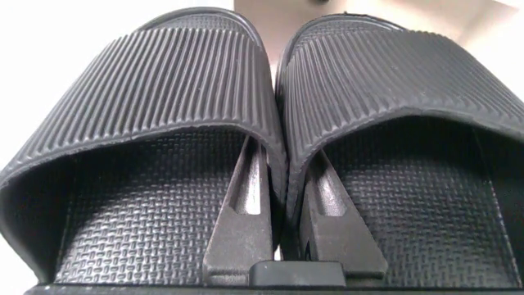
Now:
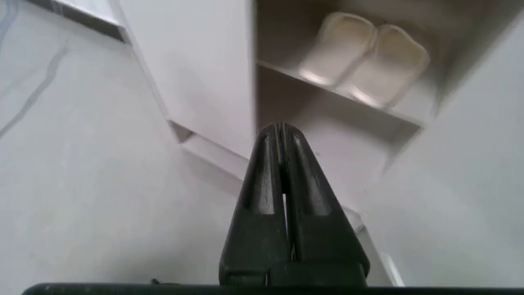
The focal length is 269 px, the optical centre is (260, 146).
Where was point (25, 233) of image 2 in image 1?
out of view
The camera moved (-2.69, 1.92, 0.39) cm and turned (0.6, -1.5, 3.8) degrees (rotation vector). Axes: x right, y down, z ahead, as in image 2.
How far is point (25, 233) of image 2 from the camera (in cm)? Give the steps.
Match in image 1: out of view, so can't triangulate
Depth ≈ 76.6 cm
